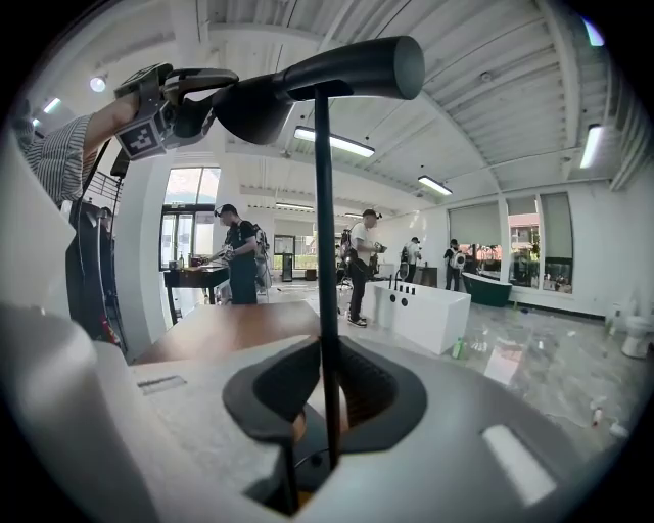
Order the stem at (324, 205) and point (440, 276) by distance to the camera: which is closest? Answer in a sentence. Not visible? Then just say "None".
The stem at (324, 205) and point (440, 276) differ in depth, and the closer of them is the stem at (324, 205).
